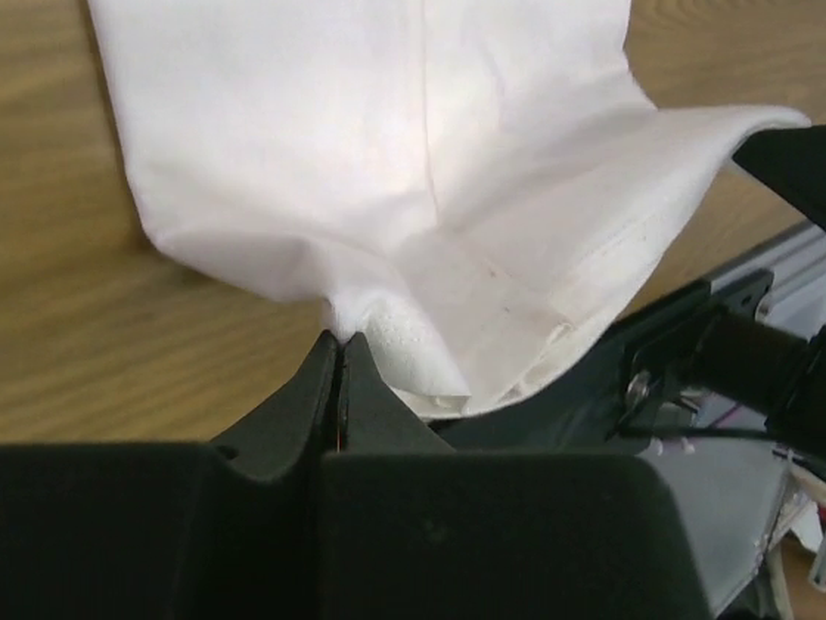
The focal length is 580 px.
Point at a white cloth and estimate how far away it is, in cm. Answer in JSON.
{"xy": [384, 114], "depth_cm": 21.4}
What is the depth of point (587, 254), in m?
0.200
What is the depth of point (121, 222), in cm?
17.9
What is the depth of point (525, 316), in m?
0.198
